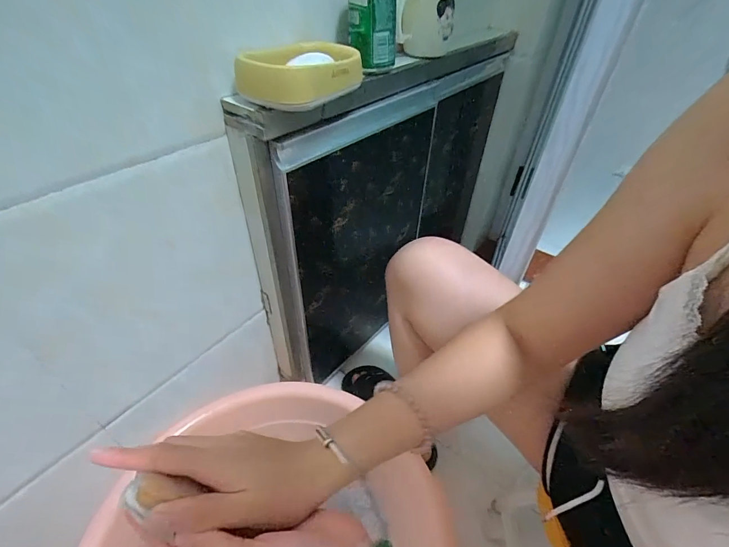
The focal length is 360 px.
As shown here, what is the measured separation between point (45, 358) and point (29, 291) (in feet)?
0.277

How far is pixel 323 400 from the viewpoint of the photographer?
623mm

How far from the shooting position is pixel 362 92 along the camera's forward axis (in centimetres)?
47.5

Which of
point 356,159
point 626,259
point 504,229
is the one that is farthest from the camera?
point 504,229

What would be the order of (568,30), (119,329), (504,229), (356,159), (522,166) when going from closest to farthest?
(119,329) → (356,159) → (568,30) → (522,166) → (504,229)

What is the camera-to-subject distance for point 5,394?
36.3 centimetres

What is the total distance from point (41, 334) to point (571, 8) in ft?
3.458

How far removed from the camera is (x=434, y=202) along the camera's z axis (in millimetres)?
1010

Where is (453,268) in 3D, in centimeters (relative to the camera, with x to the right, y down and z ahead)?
(11.5, -0.7, 47.4)

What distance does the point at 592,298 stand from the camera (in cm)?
27.5

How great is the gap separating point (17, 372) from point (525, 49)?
3.324ft

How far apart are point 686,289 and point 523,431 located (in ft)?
1.223

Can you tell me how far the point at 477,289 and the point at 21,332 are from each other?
495 millimetres

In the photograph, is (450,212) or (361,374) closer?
(361,374)

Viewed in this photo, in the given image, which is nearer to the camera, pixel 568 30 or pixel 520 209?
pixel 568 30

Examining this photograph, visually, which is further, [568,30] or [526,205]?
[526,205]

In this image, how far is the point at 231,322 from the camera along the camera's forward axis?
586 mm

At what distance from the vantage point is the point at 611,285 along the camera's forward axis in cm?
26.1

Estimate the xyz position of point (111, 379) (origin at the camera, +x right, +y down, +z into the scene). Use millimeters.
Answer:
(-310, 129, 445)

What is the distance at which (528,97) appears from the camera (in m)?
0.897

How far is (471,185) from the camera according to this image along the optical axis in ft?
3.360

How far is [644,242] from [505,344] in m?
0.133

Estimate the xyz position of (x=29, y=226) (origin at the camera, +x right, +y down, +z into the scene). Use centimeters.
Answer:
(-28.9, -4.0, 31.3)
